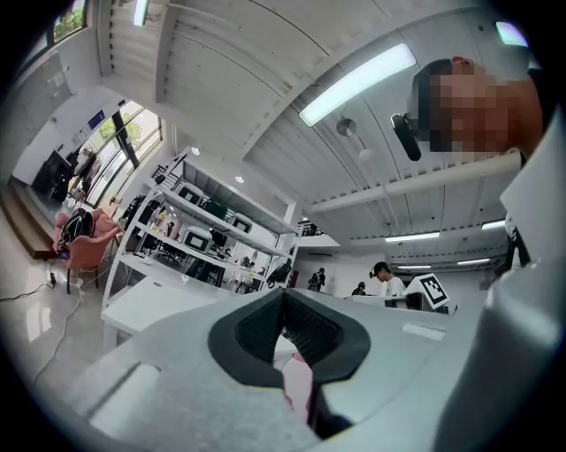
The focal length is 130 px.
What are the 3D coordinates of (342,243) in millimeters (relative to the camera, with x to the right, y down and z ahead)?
(1926, 628, 3993)

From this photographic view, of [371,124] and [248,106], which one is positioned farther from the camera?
[248,106]

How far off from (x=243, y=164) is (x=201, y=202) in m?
1.21

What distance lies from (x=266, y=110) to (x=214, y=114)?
36.98 inches

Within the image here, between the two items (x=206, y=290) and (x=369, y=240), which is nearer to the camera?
(x=206, y=290)

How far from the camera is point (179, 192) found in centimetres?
129.3

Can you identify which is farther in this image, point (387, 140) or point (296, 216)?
point (296, 216)

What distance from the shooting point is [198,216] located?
1656 millimetres

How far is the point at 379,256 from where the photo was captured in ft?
12.55

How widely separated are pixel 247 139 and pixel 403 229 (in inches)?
161.45

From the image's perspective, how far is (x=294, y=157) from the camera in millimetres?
2176

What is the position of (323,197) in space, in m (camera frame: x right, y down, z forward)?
(0.919, -0.582, 2.865)

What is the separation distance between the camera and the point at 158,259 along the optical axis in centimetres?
300.0

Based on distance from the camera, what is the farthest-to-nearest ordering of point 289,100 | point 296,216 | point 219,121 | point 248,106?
point 296,216
point 219,121
point 248,106
point 289,100

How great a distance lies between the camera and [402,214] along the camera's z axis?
232.8 cm

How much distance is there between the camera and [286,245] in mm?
2484

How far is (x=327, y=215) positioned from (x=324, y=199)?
62.1 centimetres

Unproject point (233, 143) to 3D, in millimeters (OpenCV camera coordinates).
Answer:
(-900, -1484, 2179)

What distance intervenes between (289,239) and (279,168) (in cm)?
140.5

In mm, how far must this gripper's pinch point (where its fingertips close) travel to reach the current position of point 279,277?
1757

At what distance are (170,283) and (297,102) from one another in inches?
96.42

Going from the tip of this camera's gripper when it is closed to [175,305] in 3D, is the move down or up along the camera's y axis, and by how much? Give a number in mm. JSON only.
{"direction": "down", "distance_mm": 334}

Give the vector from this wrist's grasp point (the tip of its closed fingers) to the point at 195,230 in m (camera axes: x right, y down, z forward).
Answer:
(-0.925, 0.026, 1.177)

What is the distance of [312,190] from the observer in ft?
9.10

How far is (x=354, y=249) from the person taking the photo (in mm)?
4319

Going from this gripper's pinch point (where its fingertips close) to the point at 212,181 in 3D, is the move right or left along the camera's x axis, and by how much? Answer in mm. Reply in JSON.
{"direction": "left", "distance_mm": 888}

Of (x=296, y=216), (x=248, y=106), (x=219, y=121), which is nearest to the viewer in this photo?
(x=248, y=106)
